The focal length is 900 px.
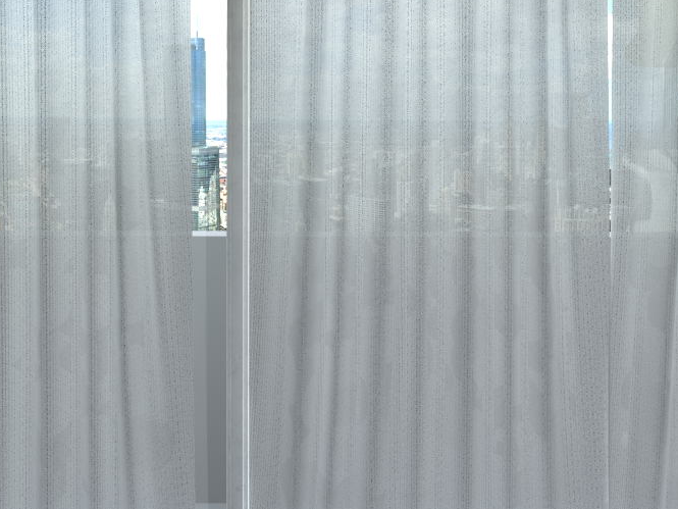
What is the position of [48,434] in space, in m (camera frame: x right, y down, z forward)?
(-0.89, 0.55, 2.89)

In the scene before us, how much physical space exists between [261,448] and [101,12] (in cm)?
144

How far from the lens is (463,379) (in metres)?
2.77

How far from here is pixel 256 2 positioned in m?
2.72

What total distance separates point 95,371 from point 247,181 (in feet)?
2.47

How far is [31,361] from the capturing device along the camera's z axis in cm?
294

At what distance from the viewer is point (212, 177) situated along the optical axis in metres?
2.93

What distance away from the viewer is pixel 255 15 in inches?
107

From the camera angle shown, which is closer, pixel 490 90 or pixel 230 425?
pixel 490 90

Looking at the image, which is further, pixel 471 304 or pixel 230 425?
pixel 230 425

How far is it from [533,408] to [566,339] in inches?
9.4

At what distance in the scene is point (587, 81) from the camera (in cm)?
270

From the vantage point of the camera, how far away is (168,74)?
2804 mm

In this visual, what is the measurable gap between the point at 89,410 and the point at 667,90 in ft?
6.70

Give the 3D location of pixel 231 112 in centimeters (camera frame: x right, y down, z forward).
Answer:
(-34, -45, 287)

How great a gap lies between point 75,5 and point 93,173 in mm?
533

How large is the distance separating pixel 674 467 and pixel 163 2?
2.16m

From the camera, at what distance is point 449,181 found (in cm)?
277

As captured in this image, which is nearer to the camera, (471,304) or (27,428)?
(471,304)

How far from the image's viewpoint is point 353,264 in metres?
2.82

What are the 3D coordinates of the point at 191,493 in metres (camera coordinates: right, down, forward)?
(-0.46, 0.74, 2.93)
